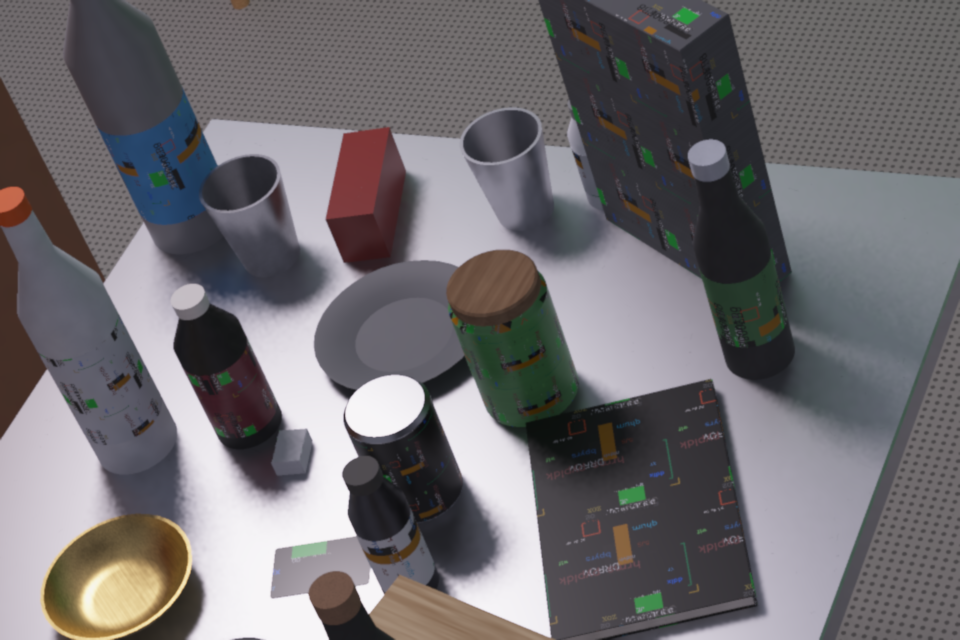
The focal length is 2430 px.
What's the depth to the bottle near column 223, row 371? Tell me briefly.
207 centimeters from the camera.
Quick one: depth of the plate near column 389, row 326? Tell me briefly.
About 219 centimeters.
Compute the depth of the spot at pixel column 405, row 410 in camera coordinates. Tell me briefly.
About 196 centimeters from the camera.
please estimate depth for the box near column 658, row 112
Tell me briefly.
Its depth is about 200 centimeters.
